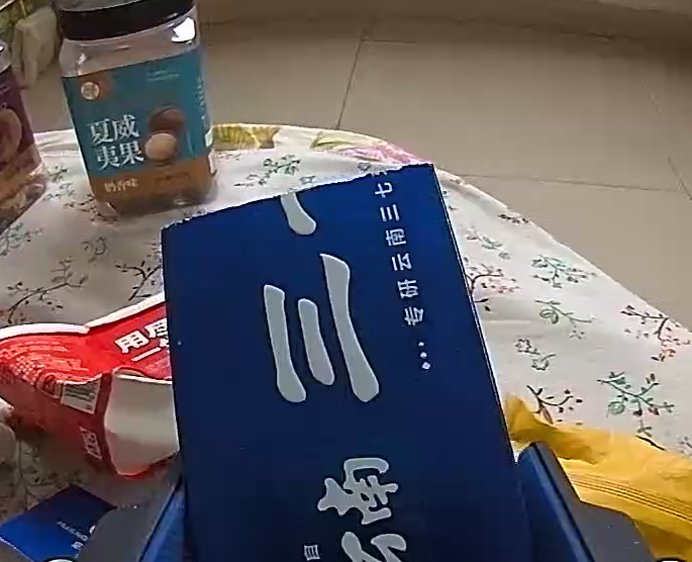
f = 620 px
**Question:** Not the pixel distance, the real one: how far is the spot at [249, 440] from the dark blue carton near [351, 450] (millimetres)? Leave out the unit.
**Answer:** 17

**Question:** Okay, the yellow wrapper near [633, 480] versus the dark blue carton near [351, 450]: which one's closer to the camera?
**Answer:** dark blue carton

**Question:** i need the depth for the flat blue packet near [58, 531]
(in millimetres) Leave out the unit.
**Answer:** 225

